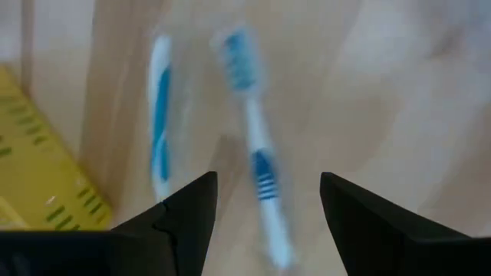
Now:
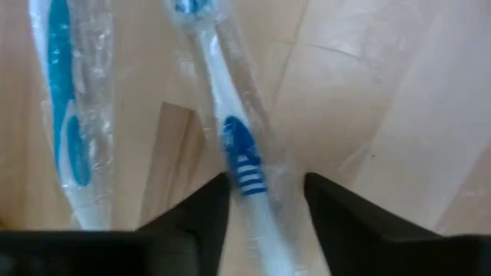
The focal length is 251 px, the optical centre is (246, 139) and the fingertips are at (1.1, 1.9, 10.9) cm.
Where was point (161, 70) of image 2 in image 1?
[222, 117]
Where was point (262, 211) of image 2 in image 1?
[274, 209]
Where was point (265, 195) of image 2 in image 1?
[276, 199]
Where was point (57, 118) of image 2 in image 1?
[155, 139]
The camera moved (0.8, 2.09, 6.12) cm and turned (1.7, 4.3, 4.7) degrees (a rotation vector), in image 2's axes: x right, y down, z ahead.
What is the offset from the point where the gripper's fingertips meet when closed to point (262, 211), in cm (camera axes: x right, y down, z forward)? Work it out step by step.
Match in image 1: (274, 209)
Lens distortion: small
Corrected for the turn = (274, 209) rotated by (-1.7, -4.3, -4.7) degrees = (261, 215)
Disparity in y = 215 − 211 = 4 px, too small to triangulate
Depth by eye ≈ 10.8 cm
Right of the camera = (x − centre x) × depth / focal length = (262 − 246) × 10.8 / 251 = 0.7 cm
Down from the camera = (y − centre y) × depth / focal length = (211 − 139) × 10.8 / 251 = 3.1 cm
From the fingertips = (right, down, depth) − fingertips = (0.7, 3.1, 10.8) − (1.1, 1.9, 10.9) = (-0.4, 1.2, -0.1) cm
Between the fingers? maybe
